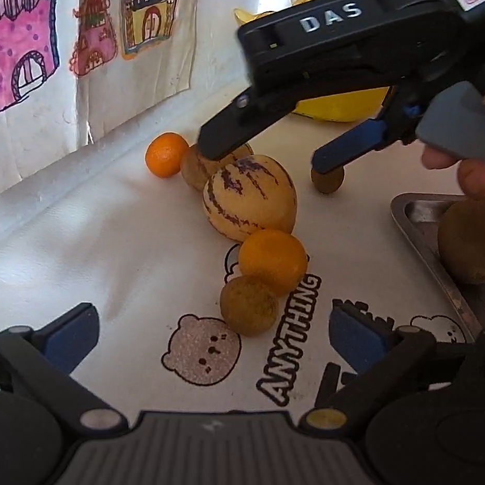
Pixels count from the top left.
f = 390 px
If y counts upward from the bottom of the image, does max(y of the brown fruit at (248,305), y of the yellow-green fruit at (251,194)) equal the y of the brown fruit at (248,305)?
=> No
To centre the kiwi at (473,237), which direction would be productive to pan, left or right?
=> Right
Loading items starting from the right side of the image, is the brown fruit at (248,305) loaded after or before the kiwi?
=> After
